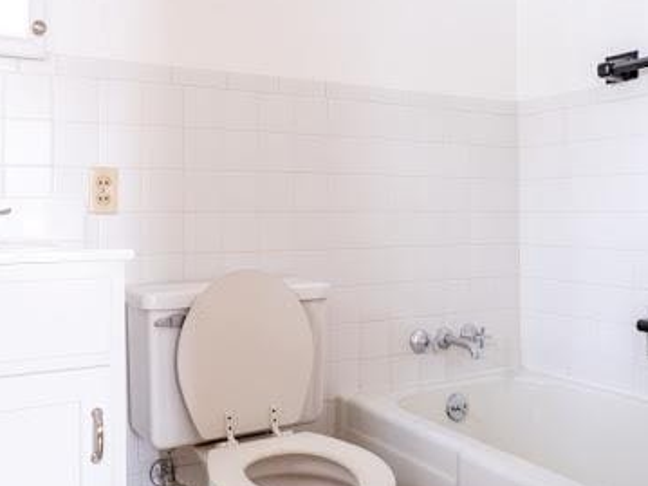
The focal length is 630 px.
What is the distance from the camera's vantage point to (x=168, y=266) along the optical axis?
5.56 ft

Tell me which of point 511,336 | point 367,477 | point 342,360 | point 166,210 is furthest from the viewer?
point 511,336

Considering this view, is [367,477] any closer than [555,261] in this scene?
Yes

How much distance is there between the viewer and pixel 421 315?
218 centimetres

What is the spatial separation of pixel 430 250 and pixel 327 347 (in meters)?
0.51

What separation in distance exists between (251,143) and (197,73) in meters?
0.26

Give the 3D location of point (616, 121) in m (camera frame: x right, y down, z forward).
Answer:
(0.91, -0.38, 2.08)

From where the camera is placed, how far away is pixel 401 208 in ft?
6.96

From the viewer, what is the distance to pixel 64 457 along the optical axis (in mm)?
1100

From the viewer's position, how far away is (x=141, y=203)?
1.64m

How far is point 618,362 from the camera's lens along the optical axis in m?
2.11

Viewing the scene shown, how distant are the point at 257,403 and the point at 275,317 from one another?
224 millimetres

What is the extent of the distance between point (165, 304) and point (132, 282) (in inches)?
7.5

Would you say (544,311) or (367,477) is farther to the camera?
(544,311)

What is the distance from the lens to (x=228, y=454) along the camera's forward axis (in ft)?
4.81

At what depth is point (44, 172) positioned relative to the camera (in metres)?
1.49

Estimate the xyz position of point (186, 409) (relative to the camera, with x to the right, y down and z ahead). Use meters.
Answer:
(-0.34, 0.41, 1.53)

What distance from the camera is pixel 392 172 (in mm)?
2094

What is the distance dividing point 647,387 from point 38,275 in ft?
5.87

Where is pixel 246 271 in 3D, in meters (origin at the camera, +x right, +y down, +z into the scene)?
(-0.20, 0.07, 1.61)

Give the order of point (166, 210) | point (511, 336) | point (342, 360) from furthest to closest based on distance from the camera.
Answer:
point (511, 336) → point (342, 360) → point (166, 210)

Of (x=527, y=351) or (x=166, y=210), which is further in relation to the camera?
(x=527, y=351)

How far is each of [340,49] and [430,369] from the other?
110 centimetres
